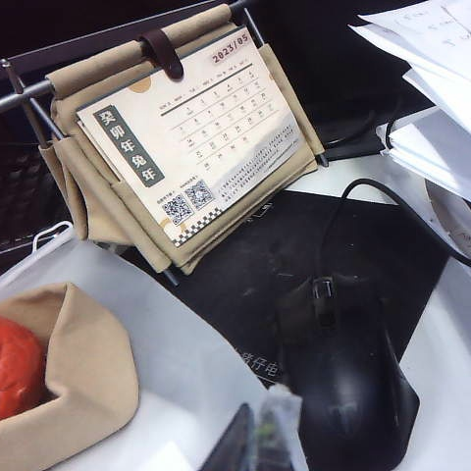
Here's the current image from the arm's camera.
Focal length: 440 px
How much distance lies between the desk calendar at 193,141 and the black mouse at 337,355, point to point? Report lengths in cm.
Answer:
Roughly 20.8 centimeters.
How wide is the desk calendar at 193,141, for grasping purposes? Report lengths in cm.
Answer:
Roughly 11.1 centimeters.
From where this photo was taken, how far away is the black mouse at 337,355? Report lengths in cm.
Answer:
Roughly 20.6 centimeters.
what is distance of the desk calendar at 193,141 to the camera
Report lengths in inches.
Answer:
Roughly 13.4 inches.
